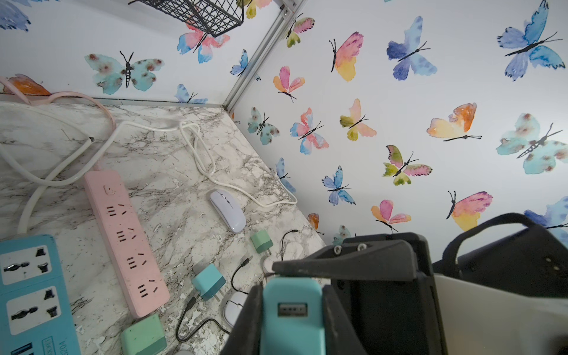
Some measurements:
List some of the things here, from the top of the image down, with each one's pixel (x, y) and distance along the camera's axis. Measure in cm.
white computer mouse: [229, 210], 48.0 cm
green charger: [261, 240], 50.2 cm
pink power strip: [145, 289], 29.3 cm
green charger: [146, 336], 26.5 cm

